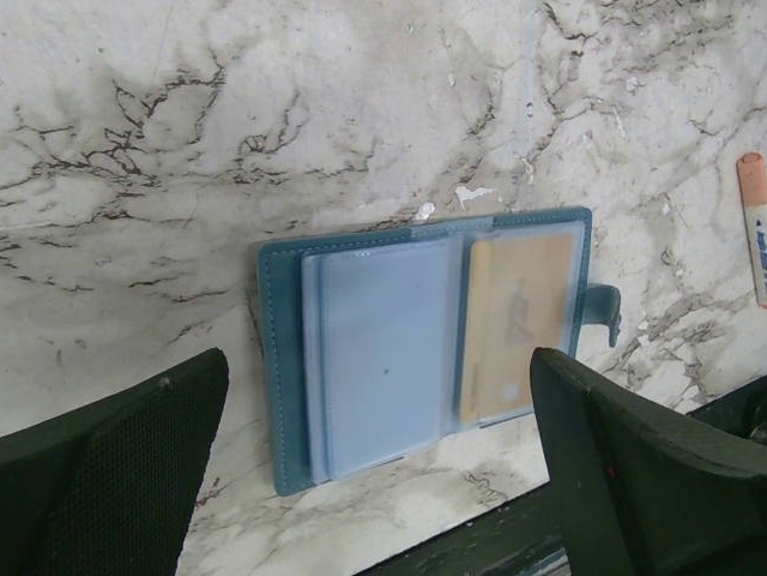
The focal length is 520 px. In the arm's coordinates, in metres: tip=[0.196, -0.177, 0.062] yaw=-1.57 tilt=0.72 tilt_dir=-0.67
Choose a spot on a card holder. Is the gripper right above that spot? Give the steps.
Card holder: at (379, 311)
Going straight down, the gripper lands at: (326, 314)
Gap right in the picture ≈ 0.021 m
Gap up in the picture ≈ -0.002 m
Picture right, in the arm's axes = (cos(yaw), sin(yaw)) = (cos(-1.57), sin(-1.57)) = (0.001, -1.000)
Picture up, in the arm's axes = (-sin(yaw), cos(yaw)) = (1.000, 0.001)
Move = gap right × picture right + gap up × picture up = 0.021 × (0.001, -1.000) + (-0.002) × (1.000, 0.001) = (-0.002, -0.021) m
Goal = tip + move = (0.196, -0.177) + (-0.002, -0.021) = (0.194, -0.198) m
Distance to move = √((-0.002)² + (-0.021)²) = 0.021 m
Lined up (within 0.02 m)? 0.021 ≥ 0.02, so no
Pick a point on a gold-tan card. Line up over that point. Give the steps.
Gold-tan card: at (517, 293)
Going straight down, the gripper lands at: (326, 314)
Gap right in the picture ≈ 0.090 m
Gap up in the picture ≈ -0.007 m, after correcting for the viewing angle (in raw pixels, the point is above the landing spot)
Picture right, in the arm's axes = (cos(yaw), sin(yaw)) = (cos(-1.57), sin(-1.57)) = (0.001, -1.000)
Picture up, in the arm's axes = (-sin(yaw), cos(yaw)) = (1.000, 0.001)
Move = gap right × picture right + gap up × picture up = 0.090 × (0.001, -1.000) + (-0.007) × (1.000, 0.001) = (-0.007, -0.090) m
Goal = tip + move = (0.196, -0.177) + (-0.007, -0.090) = (0.189, -0.267) m
Distance to move = √((-0.007)² + (-0.090)²) = 0.090 m
Already lined up (within 0.02 m)? 0.090 ≥ 0.02, so no
